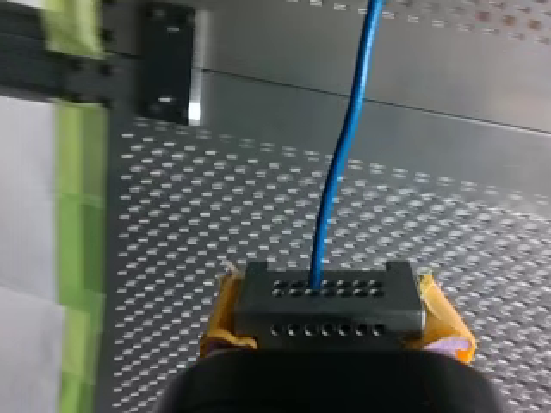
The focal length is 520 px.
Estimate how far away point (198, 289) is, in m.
0.52
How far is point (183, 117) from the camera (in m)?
0.47
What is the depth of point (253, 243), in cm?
49.7
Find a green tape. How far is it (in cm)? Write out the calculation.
Location: (62, 42)
Edges: (45, 29), (99, 29)
Size in pixels = 99 − 45 = 54 px
Physical size ≈ 5.0 cm
Distance = focal length × physical size ÷ size in pixels = 520 × 5.0 ÷ 54 = 48.1 cm
